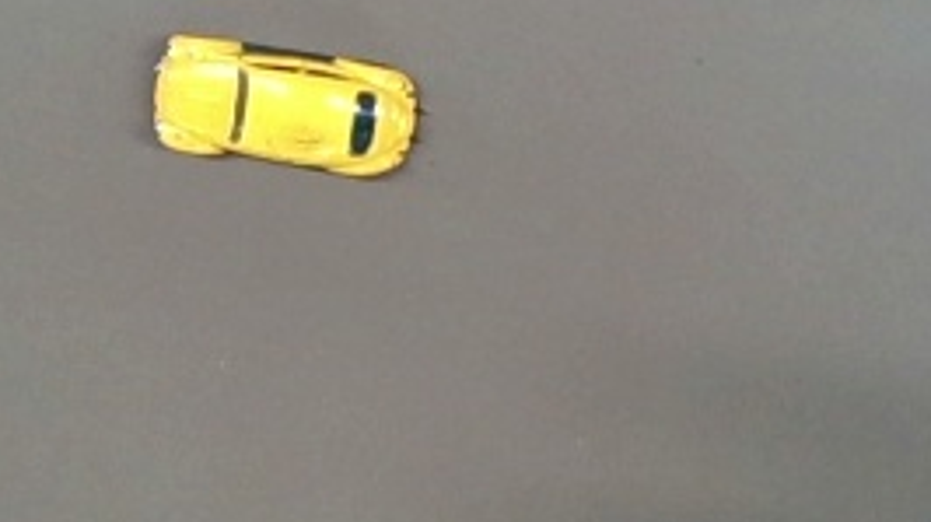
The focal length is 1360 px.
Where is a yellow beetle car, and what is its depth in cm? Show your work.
Pixel: (225, 99)
Edge pixels: (154, 88), (414, 126)
Size in pixels = sqrt((414 - 154)^2 + (126 - 88)^2) = 263 px
Physical size: about 10.6 cm
Distance = focal length * physical size / size in pixels = 1360 * 10.6 / 263 = 54.8 cm
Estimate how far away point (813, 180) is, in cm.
57.0
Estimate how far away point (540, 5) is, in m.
0.564
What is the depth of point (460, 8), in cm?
56.6
